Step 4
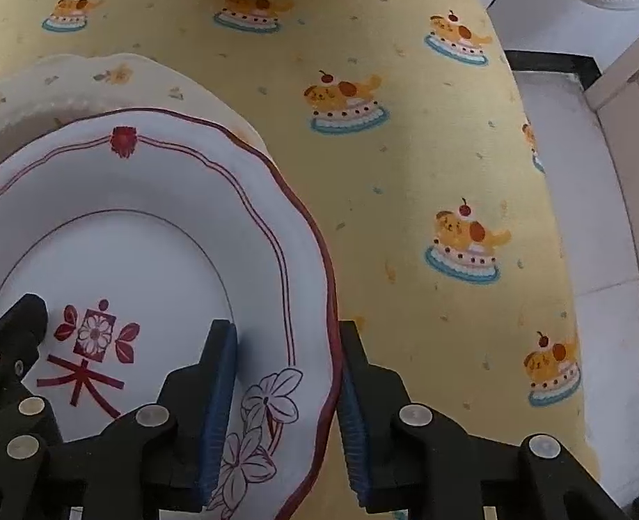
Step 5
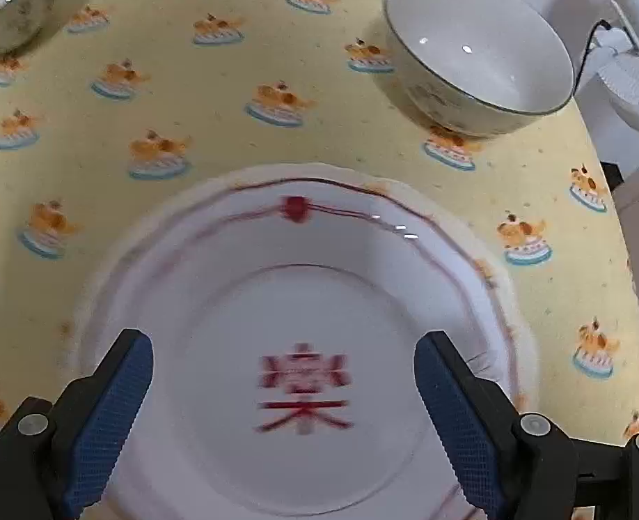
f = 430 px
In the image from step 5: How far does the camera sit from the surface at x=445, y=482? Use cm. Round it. ~16 cm
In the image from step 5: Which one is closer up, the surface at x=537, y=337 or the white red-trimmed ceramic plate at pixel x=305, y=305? the white red-trimmed ceramic plate at pixel x=305, y=305
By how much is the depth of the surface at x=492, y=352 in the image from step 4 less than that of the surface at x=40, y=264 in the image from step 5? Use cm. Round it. 3 cm
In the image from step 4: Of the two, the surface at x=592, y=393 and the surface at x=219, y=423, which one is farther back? the surface at x=592, y=393
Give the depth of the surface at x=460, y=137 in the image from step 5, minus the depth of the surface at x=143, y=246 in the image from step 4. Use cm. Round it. 13 cm
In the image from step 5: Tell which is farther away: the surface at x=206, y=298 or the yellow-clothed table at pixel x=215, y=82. the yellow-clothed table at pixel x=215, y=82
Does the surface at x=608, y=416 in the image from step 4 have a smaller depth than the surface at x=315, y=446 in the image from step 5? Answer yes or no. no
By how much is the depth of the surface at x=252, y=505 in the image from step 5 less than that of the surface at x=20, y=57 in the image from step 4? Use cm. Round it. 3 cm
